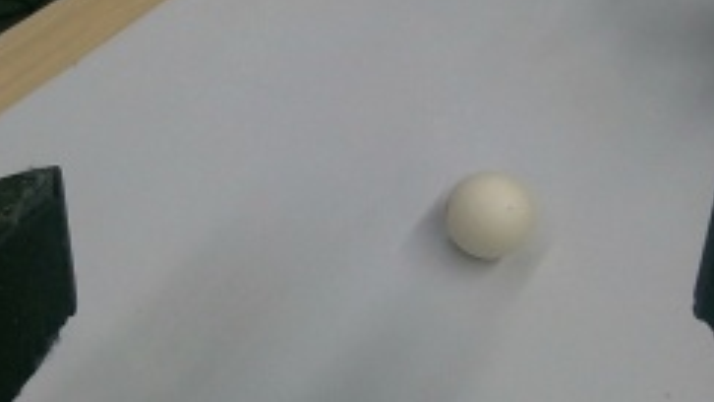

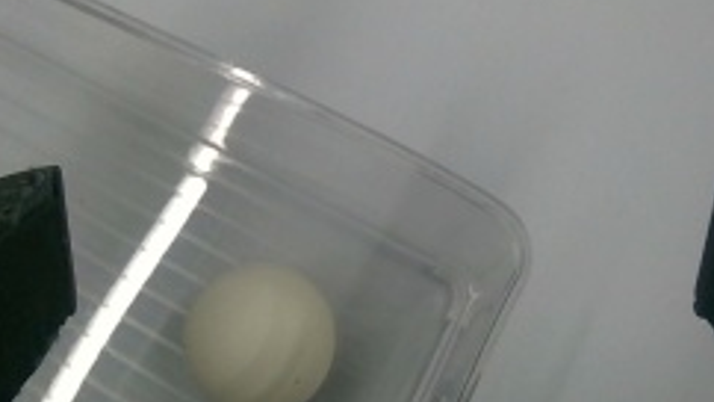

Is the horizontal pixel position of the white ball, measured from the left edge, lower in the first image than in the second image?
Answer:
No.
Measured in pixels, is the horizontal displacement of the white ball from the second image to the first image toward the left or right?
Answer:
Right.
